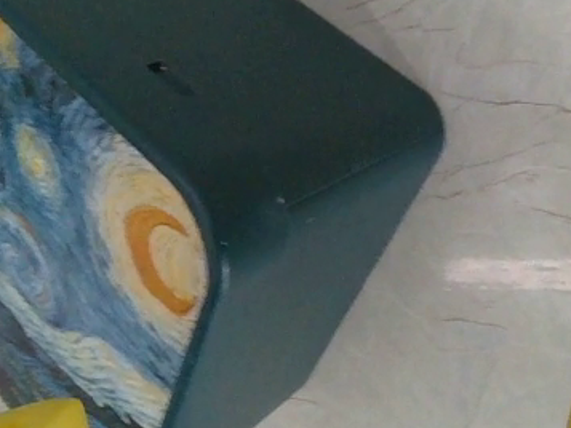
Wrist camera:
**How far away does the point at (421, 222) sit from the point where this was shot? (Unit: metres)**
approx. 0.162 metres

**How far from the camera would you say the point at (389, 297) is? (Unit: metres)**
approx. 0.178 metres

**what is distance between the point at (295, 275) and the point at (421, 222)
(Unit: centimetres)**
approx. 5.3 centimetres

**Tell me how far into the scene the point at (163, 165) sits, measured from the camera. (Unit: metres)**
approx. 0.097 metres

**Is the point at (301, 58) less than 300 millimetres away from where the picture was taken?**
yes

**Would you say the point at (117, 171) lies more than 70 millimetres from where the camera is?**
yes

